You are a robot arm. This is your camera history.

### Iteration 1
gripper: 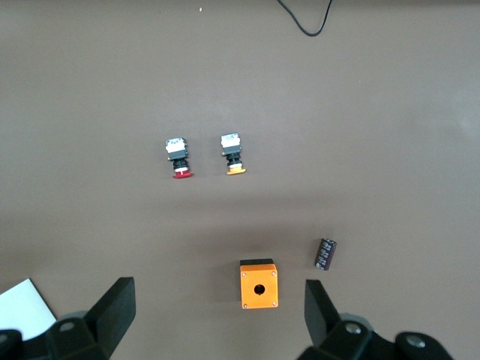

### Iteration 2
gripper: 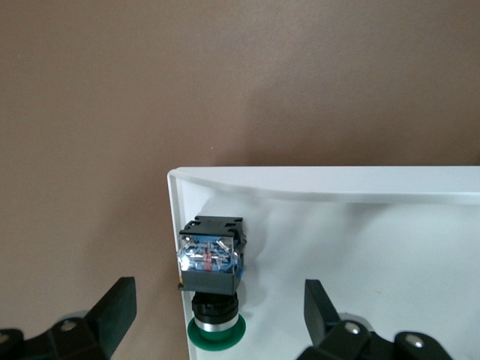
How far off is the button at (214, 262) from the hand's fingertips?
roughly 0.032m
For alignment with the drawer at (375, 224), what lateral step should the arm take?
It's 0.103m to the right.
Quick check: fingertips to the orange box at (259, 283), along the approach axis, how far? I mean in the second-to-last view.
0.387m more.
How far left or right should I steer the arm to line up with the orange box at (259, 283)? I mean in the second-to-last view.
0.050m to the right, more or less.
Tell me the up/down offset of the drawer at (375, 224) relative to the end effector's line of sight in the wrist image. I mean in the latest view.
Approximately 0.025m up.
